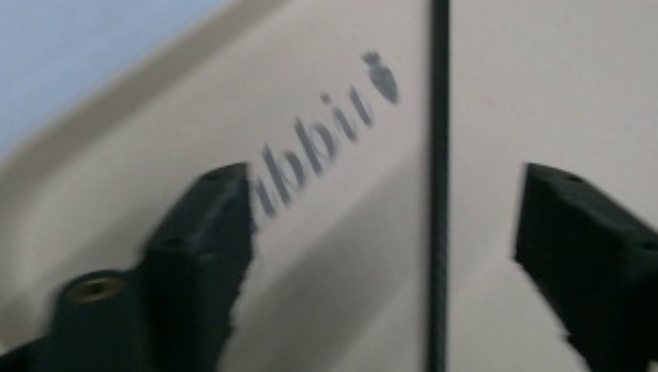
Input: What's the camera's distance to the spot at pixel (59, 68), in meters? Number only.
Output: 0.145
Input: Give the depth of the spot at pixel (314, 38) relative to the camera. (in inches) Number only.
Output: 6.4
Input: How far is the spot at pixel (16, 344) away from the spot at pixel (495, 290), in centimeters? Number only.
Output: 12.9
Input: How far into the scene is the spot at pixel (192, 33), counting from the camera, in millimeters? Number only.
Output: 145
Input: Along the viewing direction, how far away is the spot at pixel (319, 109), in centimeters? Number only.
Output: 15.4
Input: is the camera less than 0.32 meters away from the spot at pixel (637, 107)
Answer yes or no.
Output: yes
